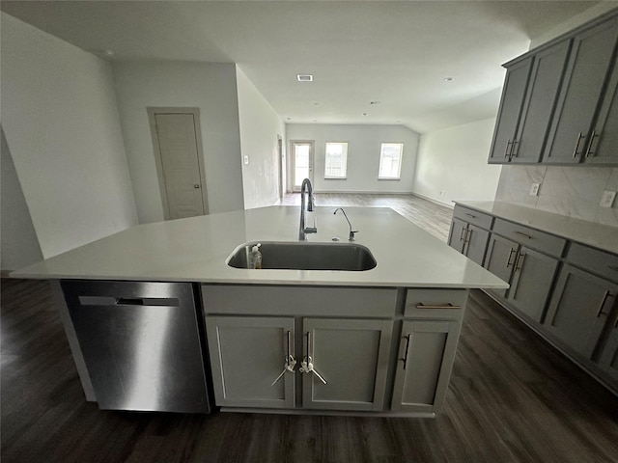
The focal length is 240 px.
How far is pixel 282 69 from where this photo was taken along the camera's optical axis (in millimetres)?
3561

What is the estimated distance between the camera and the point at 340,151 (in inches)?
360

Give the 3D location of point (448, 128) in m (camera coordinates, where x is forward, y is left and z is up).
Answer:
(7.05, -4.06, 2.99)

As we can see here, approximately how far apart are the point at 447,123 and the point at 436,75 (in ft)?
12.6

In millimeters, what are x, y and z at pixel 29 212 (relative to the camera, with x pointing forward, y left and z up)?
(2453, 2831, 191)

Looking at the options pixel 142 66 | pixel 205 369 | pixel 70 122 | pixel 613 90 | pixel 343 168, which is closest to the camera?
pixel 205 369

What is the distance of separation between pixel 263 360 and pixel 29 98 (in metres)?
3.45

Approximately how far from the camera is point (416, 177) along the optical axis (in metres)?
9.07

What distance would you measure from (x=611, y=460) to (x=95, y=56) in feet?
19.0

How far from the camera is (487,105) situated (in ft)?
15.9

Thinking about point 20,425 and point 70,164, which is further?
point 70,164

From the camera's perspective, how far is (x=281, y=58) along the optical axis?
3.13 m

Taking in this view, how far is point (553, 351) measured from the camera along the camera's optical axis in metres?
1.83

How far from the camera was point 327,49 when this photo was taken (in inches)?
111

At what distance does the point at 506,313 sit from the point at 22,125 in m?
5.02

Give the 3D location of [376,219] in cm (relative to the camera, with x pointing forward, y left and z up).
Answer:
(195, -54, 10)

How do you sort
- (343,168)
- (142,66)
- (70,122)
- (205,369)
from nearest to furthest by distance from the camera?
(205,369) < (70,122) < (142,66) < (343,168)

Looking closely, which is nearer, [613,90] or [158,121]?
[613,90]

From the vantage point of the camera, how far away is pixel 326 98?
17.0ft

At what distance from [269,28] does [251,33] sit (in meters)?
0.23

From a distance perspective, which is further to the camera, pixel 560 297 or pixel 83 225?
pixel 83 225

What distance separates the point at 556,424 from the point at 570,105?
2280 millimetres

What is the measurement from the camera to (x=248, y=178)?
4.16m
